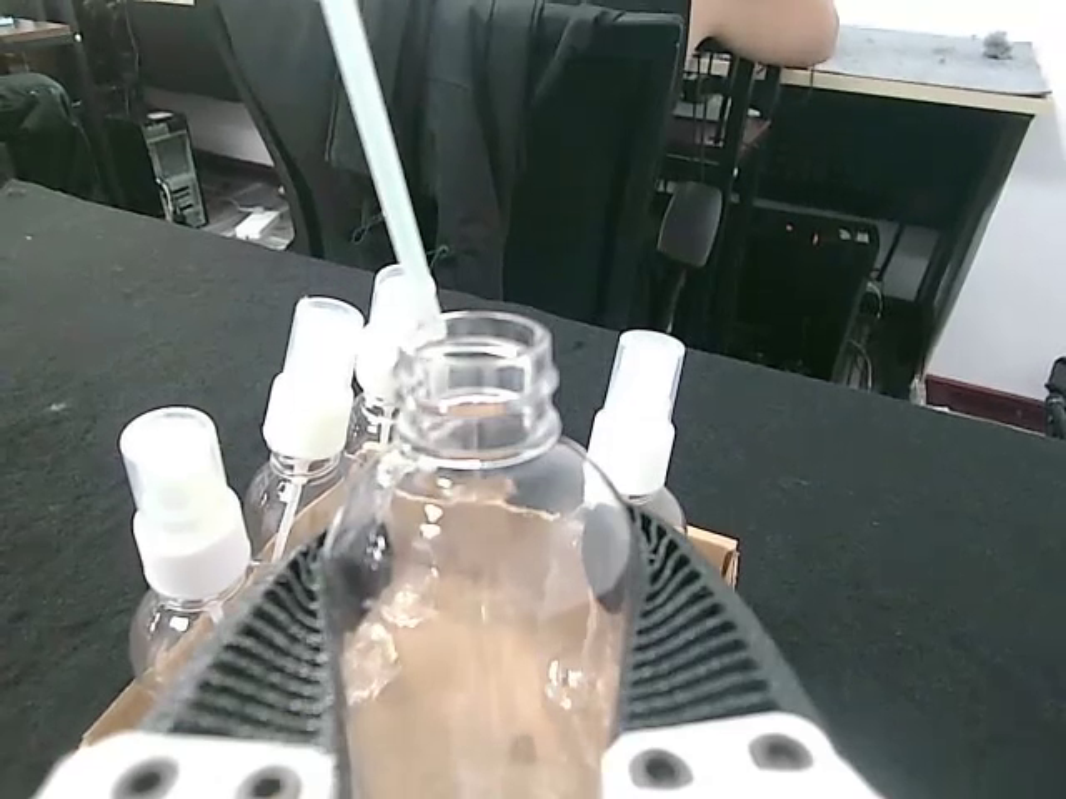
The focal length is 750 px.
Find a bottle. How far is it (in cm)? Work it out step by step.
Position in the image: (630, 445)
Opposite edges: (591, 432), (673, 431)
Size in pixels = sqrt((673 - 591)**2 + (432 - 431)**2) = 82 px
Actual size ~ 2.2 cm
Depth = focal length * actual size / size in pixels = 750 * 2.2 / 82 = 20.1 cm
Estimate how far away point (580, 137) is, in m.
0.651
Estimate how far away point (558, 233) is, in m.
0.705
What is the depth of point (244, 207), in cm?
200.1
